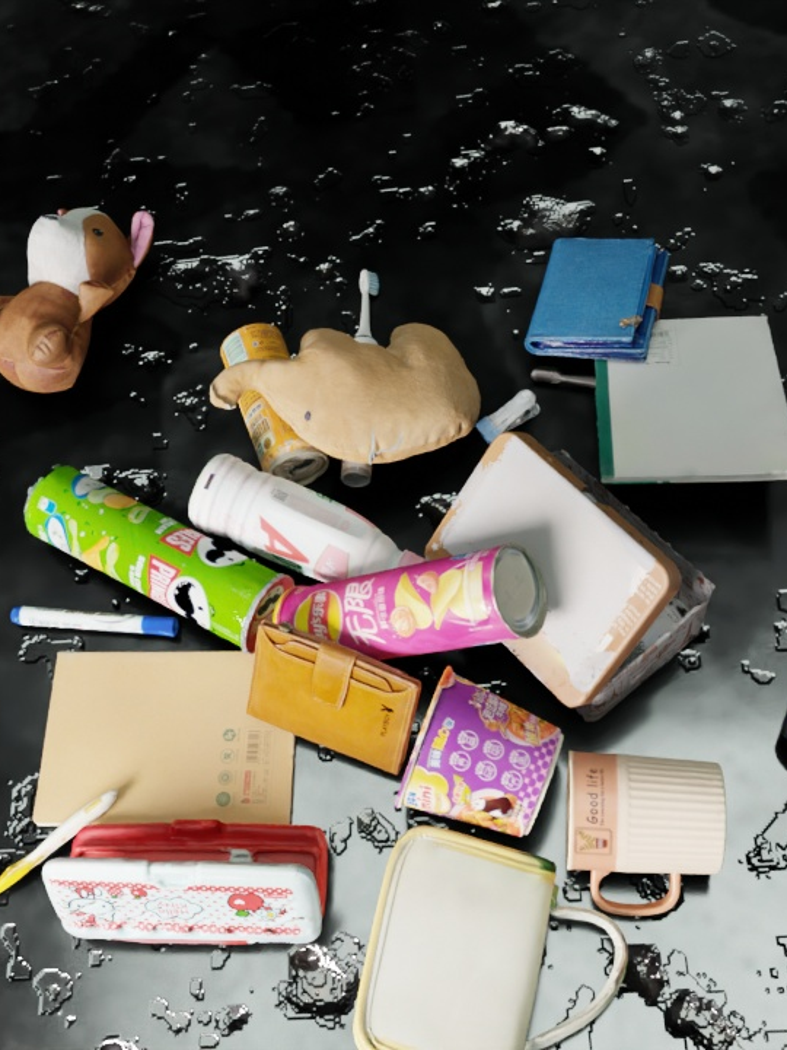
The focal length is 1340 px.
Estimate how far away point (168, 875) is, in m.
0.931
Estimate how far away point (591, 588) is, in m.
0.927
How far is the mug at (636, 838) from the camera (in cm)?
95.5
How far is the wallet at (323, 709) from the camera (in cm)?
101.4
